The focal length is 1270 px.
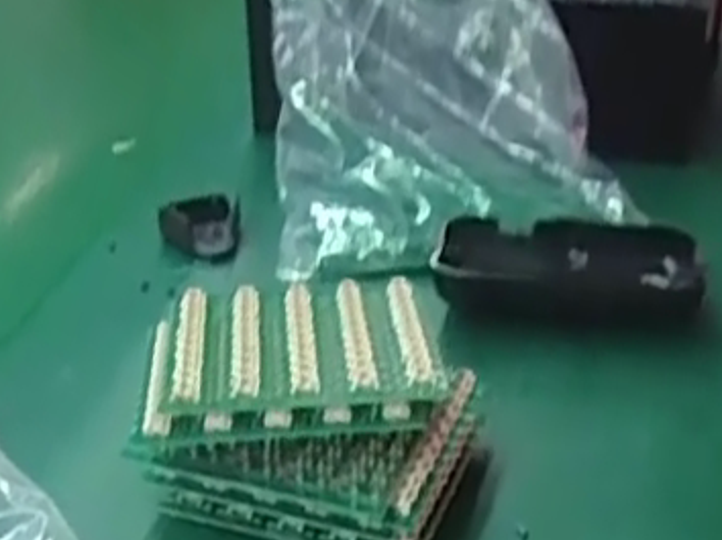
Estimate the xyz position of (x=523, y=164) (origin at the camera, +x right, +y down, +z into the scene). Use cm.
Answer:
(7.7, -5.1, 60.2)

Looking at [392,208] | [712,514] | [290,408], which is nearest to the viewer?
[290,408]

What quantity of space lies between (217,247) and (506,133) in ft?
0.480

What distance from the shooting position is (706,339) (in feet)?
1.655

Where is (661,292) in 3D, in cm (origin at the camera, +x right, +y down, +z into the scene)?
(12.6, 0.9, 52.3)

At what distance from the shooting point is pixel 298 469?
396mm

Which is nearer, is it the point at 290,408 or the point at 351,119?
the point at 290,408

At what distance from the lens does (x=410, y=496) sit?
0.397 meters

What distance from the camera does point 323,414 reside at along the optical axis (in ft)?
1.279

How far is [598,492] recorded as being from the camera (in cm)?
44.4

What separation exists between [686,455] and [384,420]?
0.440 feet

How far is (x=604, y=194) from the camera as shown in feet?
1.887

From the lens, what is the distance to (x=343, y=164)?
604mm

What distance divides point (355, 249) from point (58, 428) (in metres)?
0.150

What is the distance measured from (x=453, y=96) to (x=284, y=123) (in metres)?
0.082

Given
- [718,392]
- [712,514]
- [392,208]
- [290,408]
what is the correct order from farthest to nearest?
1. [392,208]
2. [718,392]
3. [712,514]
4. [290,408]

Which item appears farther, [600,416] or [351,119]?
[351,119]

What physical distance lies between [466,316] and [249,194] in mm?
140

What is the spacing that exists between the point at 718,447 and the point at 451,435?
11.1cm

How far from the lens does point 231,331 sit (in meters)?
0.425

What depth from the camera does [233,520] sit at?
41.6cm

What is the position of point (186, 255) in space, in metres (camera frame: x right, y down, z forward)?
(-0.078, -0.006, 0.578)

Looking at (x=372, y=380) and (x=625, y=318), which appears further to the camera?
(x=625, y=318)
